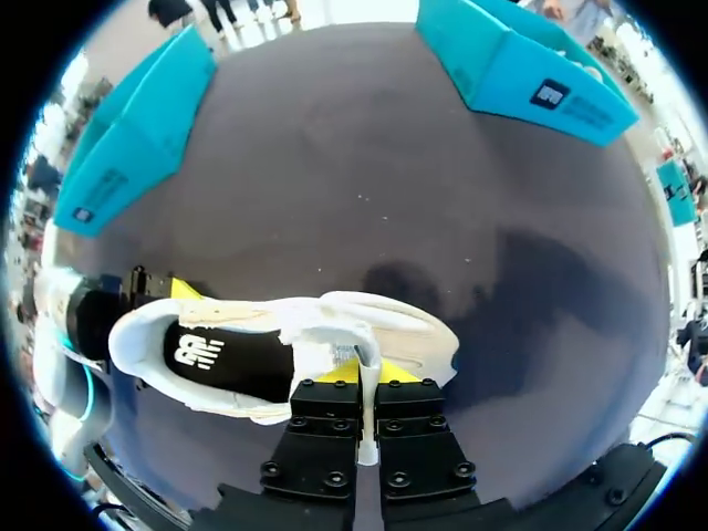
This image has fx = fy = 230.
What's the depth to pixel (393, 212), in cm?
21.6
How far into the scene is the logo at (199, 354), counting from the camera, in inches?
6.4
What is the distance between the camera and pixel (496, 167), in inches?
8.8
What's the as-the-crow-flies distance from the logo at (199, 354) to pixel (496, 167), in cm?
36.7
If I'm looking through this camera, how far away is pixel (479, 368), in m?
0.198
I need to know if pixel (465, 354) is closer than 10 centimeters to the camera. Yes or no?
no
